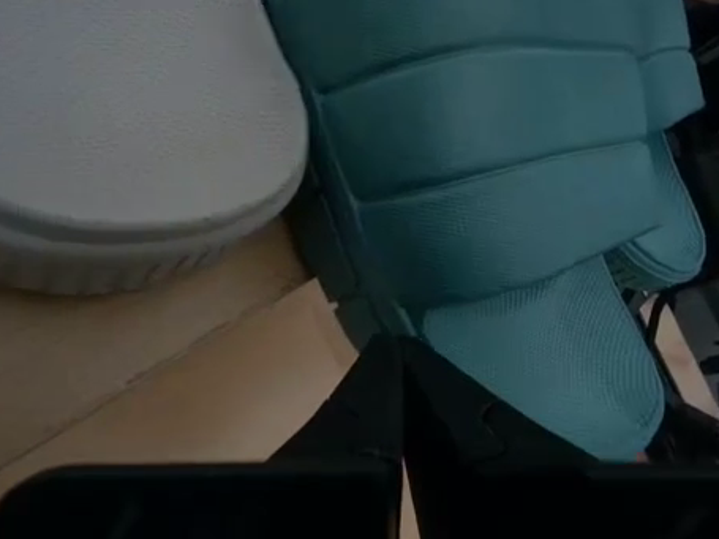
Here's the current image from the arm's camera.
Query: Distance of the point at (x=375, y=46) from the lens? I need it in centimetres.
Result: 10.9
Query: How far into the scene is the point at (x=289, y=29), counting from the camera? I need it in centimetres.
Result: 11.2
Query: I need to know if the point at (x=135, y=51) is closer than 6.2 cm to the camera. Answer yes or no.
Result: No
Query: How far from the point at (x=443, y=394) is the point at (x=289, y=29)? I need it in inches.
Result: 3.3
